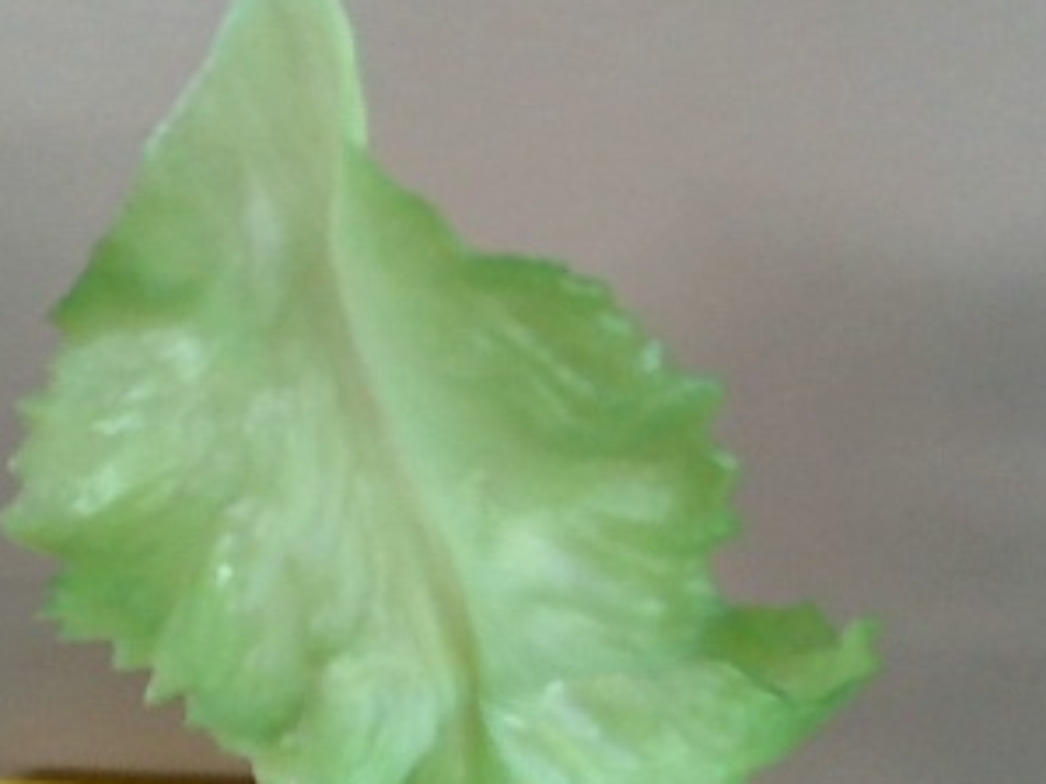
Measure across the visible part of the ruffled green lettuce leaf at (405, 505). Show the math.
True size ≈ 6.7 cm
Opposite edges: (210, 730), (598, 284)
Size in pixels = √((598 − 210)² + (730 − 284)²) = 591 px
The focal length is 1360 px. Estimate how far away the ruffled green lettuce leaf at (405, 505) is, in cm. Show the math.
Depth = focal length × true size / size in pixels = 1360 × 6.7 / 591 = 15.4 cm
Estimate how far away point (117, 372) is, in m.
0.147
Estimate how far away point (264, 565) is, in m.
0.148
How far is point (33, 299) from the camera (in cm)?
29.8
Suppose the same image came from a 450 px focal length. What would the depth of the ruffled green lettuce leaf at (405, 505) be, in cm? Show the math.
Depth = focal length × true size / size in pixels = 450 × 6.7 / 591 = 5.1 cm
